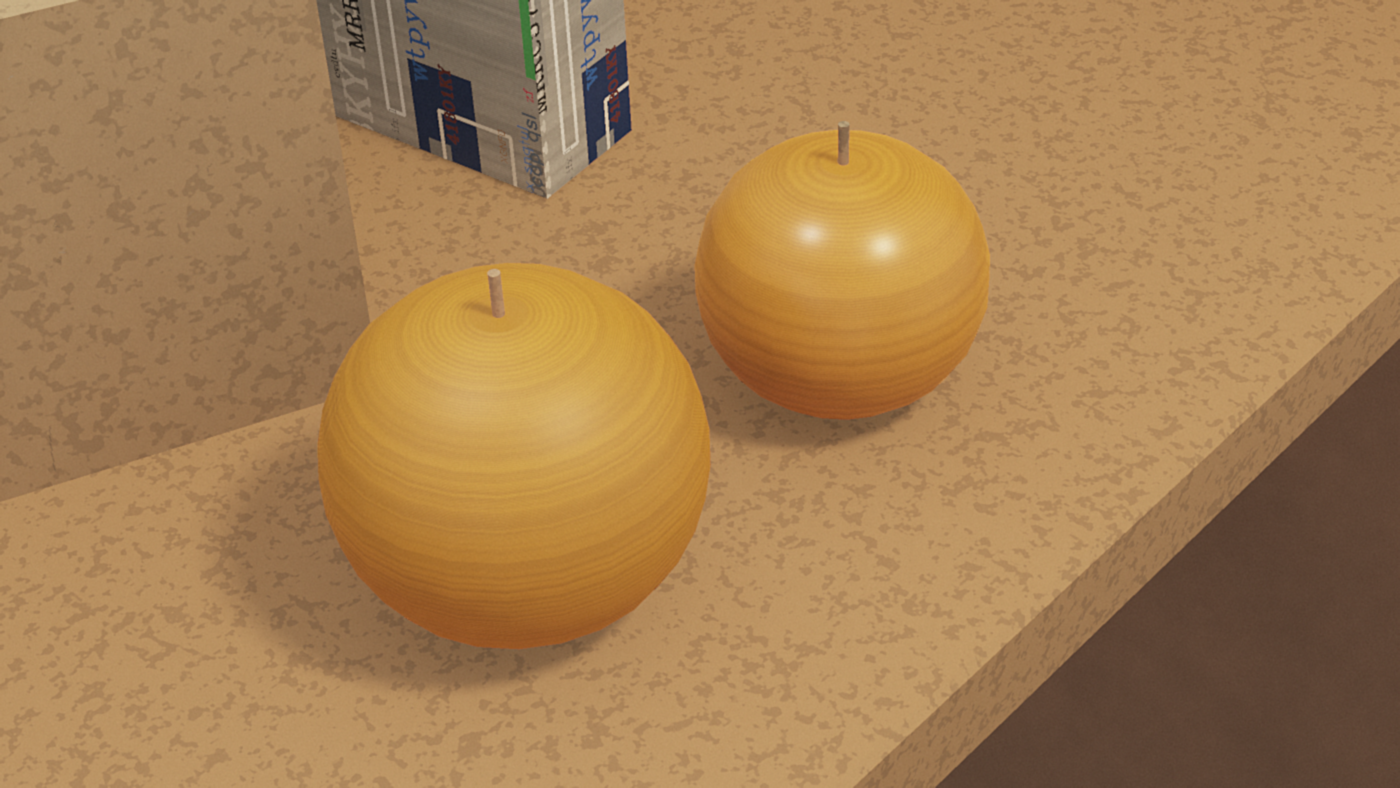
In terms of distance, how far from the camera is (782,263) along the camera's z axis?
47.7 cm

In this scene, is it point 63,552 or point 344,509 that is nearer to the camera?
point 344,509

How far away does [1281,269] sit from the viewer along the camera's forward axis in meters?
0.555

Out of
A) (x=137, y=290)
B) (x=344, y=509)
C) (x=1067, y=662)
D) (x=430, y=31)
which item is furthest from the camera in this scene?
(x=1067, y=662)

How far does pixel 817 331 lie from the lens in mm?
477

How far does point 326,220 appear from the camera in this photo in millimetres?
496

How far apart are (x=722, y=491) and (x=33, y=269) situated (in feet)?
0.523

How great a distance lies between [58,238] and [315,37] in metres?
0.070

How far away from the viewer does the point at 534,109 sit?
57.0 cm

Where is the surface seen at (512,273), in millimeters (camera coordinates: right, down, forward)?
(-38, -24, 444)

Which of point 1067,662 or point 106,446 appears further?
point 1067,662

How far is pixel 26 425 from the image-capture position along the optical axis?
0.495 m

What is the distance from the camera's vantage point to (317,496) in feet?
1.647

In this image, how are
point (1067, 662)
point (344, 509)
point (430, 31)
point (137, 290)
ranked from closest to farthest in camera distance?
point (344, 509)
point (137, 290)
point (430, 31)
point (1067, 662)

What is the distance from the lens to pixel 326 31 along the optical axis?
60.3cm

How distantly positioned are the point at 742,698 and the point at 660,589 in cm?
3.6

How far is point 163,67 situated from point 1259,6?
34.4 centimetres

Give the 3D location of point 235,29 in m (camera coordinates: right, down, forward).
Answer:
(-0.098, -0.077, 0.458)

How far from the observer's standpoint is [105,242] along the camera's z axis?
1.560 feet

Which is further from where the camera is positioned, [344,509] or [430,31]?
[430,31]

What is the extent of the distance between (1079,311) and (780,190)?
3.97 inches

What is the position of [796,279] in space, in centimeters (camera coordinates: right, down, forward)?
(2.1, -2.5, 47.6)
